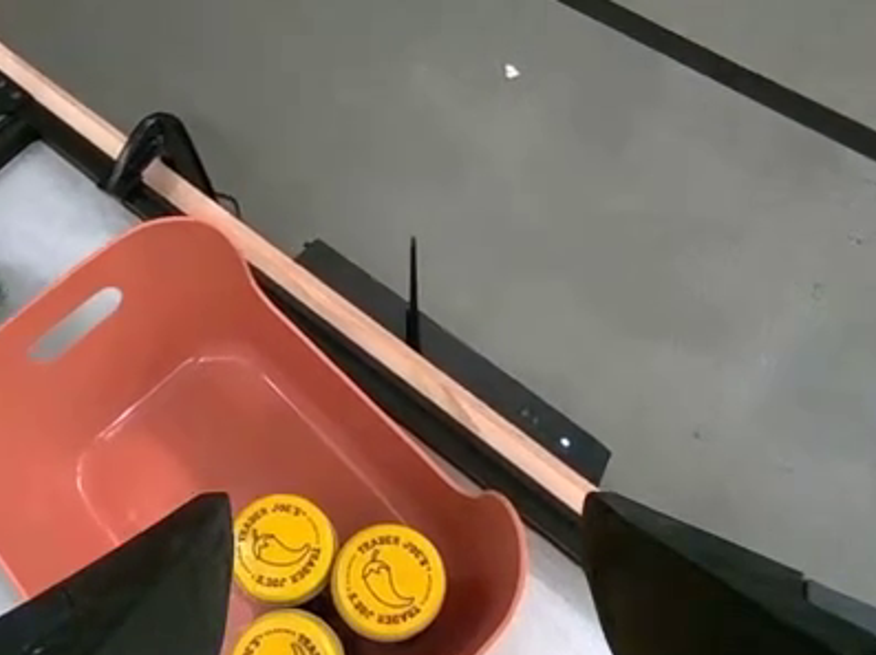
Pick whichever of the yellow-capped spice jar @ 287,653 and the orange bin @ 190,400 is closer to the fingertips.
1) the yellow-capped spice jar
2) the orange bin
1
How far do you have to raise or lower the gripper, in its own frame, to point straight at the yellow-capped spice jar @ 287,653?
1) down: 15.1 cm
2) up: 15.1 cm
1
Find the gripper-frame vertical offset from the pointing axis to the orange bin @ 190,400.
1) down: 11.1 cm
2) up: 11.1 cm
1
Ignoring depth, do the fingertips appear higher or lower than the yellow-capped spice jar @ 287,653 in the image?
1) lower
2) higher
2
